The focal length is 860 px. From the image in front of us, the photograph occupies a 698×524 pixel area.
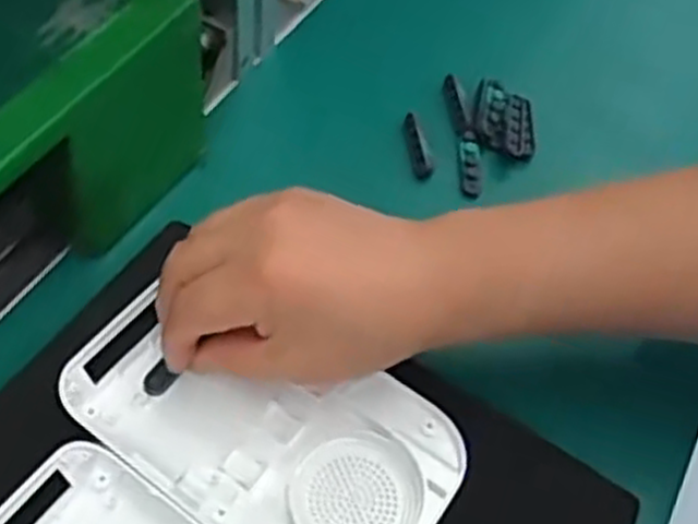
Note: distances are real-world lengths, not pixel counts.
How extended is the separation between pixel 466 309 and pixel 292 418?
0.09 m

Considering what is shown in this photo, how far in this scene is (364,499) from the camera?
1.161ft

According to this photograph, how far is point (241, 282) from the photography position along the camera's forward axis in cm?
32.4

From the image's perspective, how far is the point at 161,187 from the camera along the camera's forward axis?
0.44 metres

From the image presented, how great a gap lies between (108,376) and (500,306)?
16.8 cm

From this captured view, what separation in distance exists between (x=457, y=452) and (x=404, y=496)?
2.8 cm

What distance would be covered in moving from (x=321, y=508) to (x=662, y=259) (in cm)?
16.4

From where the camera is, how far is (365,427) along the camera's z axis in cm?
36.8

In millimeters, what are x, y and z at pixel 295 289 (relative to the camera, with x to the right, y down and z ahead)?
(-20, 10, 324)

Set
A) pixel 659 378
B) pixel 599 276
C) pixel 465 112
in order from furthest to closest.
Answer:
pixel 465 112 → pixel 659 378 → pixel 599 276

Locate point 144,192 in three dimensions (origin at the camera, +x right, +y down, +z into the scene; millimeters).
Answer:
(-103, -35, 430)

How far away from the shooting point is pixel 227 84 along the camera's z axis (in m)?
0.50

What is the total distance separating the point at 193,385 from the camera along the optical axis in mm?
377

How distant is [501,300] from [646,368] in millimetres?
111

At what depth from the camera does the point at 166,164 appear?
0.43 metres

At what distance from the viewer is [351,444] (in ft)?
1.20

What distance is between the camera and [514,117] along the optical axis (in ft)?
1.60

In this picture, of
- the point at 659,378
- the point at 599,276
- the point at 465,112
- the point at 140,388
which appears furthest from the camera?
the point at 465,112

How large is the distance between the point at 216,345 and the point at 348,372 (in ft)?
0.18

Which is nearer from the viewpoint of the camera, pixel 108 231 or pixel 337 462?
pixel 337 462

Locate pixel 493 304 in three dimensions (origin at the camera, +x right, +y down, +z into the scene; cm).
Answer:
(5.6, 1.6, 34.2)

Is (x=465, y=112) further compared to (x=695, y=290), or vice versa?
(x=465, y=112)

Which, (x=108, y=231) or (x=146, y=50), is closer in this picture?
(x=146, y=50)
